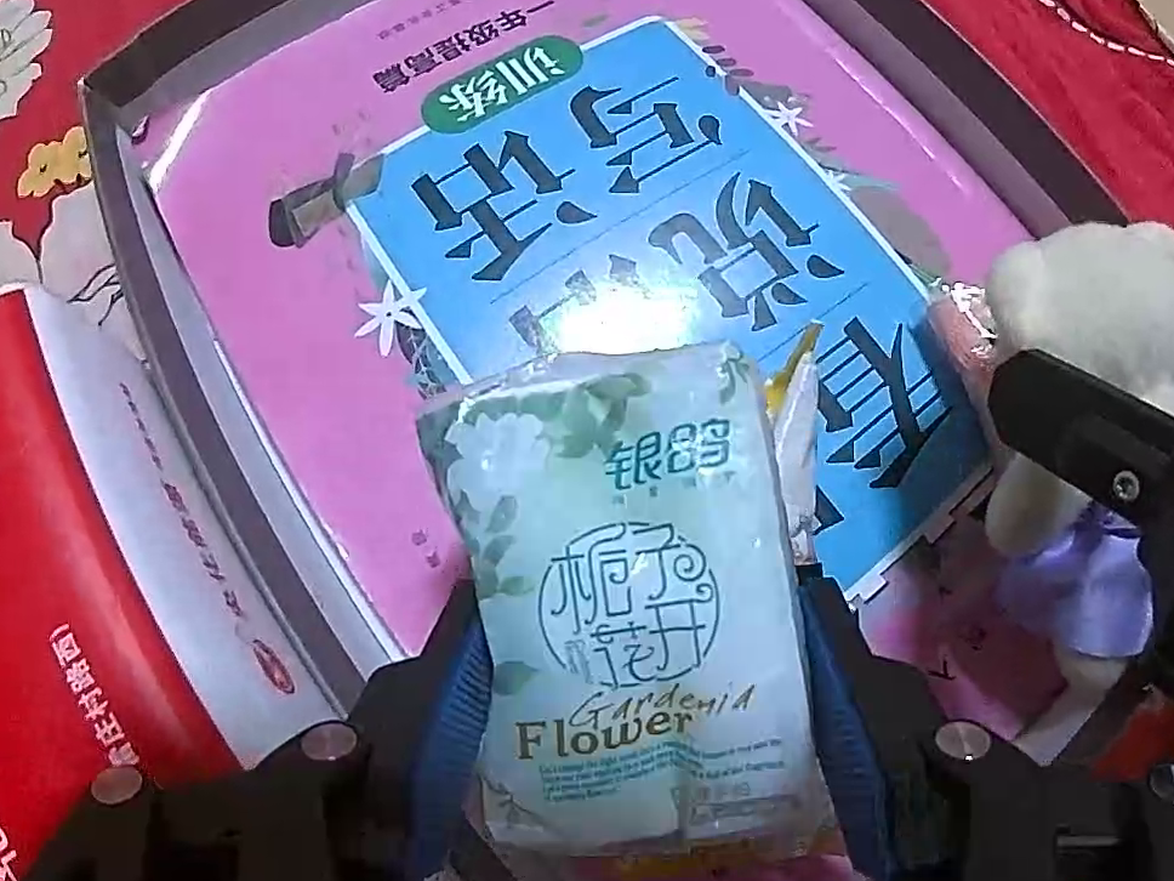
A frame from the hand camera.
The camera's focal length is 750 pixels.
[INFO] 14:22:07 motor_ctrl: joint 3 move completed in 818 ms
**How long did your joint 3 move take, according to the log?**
818 ms

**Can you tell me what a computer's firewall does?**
It filters network traffic to block connections that aren't allowed.

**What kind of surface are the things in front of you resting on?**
They are on a red cloth with a floral pattern.

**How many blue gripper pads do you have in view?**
Two

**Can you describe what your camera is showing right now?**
My gripper is holding a pale green packet labelled 'Gardenia Flower' over a shallow box that has a pink and blue Chinese book in it.

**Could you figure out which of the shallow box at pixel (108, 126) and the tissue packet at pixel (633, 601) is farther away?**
The shallow box.

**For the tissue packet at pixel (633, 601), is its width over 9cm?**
No.

